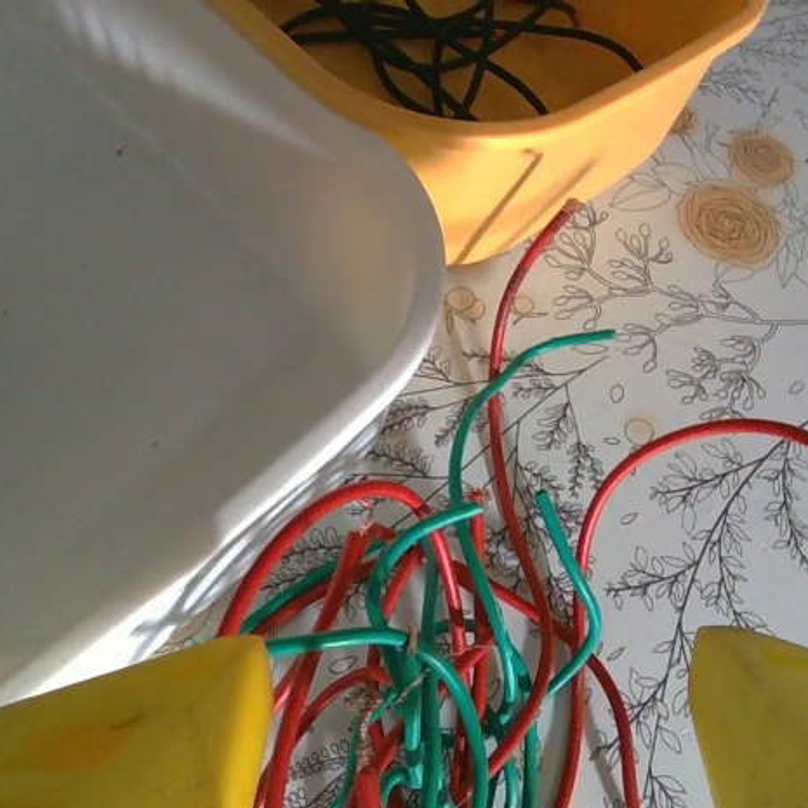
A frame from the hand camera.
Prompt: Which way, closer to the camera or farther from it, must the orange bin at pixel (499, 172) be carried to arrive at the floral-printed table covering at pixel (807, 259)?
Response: farther

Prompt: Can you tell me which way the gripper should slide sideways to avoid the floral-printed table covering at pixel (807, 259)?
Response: left

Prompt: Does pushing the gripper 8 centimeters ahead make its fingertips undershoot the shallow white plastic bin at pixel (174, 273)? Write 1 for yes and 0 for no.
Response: 1

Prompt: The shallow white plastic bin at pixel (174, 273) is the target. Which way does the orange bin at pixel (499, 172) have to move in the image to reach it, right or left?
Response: left

